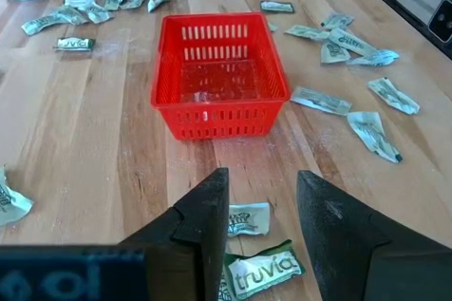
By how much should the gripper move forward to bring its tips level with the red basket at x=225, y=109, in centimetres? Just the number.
14.8

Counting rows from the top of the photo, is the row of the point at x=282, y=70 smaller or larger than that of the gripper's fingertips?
Smaller

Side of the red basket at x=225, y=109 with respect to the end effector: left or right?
left

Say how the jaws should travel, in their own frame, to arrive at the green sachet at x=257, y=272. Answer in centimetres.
right 0.2, then down 10.1, then forward 6.3

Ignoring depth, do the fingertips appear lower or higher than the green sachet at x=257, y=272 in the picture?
Higher

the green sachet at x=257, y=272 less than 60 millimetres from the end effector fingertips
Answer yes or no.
No

